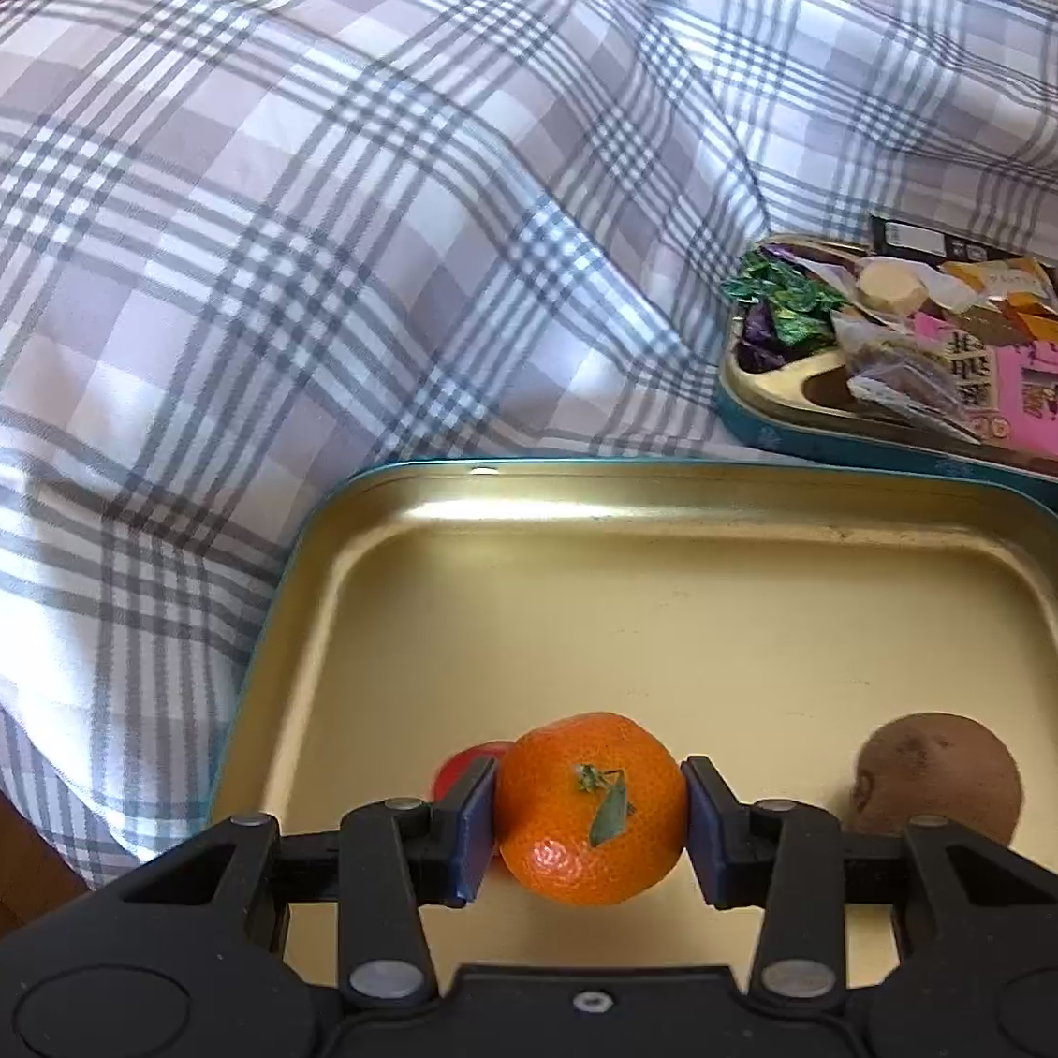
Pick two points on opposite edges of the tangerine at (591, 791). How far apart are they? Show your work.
Physical span: about 3.8 cm
Opposite edges: (591, 712), (591, 906)
Apparent span = 906 - 712 = 194 px
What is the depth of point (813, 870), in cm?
8.1
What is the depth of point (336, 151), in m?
0.20
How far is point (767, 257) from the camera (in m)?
0.36
